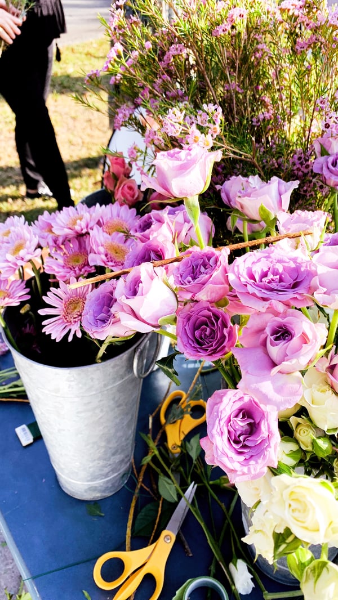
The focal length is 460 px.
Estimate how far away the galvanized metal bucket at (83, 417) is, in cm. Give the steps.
Edge pixels: (7, 344), (116, 492)
True span: about 23.2 cm
Span in pixels = sqrt((116 - 7)^2 + (492 - 344)^2) = 184 px
Distance = focal length * true span / span in pixels = 460 * 23.2 / 184 = 58.0 cm
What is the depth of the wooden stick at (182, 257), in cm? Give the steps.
Edge pixels: (69, 284), (307, 230)
True span: about 20.2 cm
Span in pixels = sqrt((307 - 69)^2 + (284 - 230)^2) = 244 px
Distance = focal length * true span / span in pixels = 460 * 20.2 / 244 = 38.1 cm
